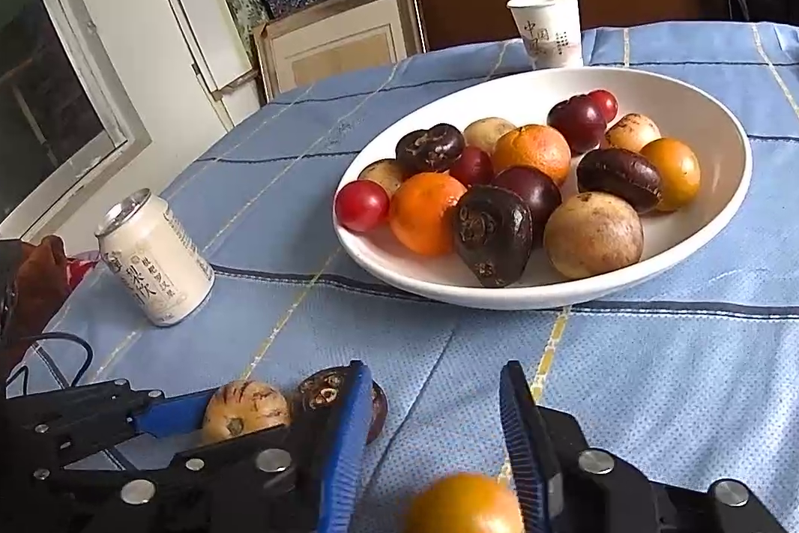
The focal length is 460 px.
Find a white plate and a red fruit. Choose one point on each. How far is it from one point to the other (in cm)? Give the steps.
White plate: at (686, 113), depth ≈ 27.0 cm
Red fruit: at (360, 205), depth ≈ 24.9 cm
Offset in the image plane ≈ 22.2 cm
Depth offset = 27.0 - 24.9 = 2.1 cm
Total distance = √(offset in the image plane² + depth offset²) = √(22.2² + 2.1²) = 22.3 cm
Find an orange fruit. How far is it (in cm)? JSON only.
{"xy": [465, 522], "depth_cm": 12.1}
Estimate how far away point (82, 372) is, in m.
0.294
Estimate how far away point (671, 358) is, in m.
0.173
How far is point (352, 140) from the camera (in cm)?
45.7
